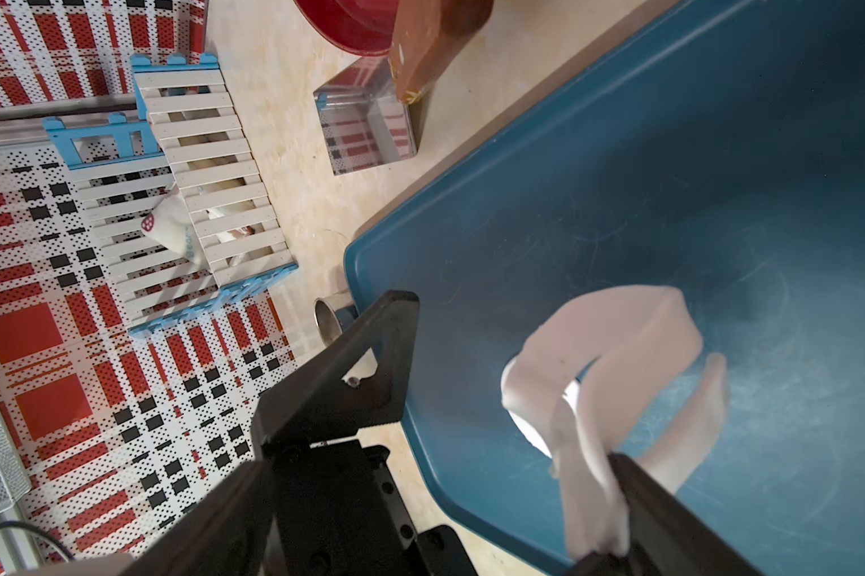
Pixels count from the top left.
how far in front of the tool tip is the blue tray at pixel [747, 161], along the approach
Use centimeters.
6.7 centimeters
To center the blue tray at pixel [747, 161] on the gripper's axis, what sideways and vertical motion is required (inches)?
4.2 inches to the right, 2.5 inches up
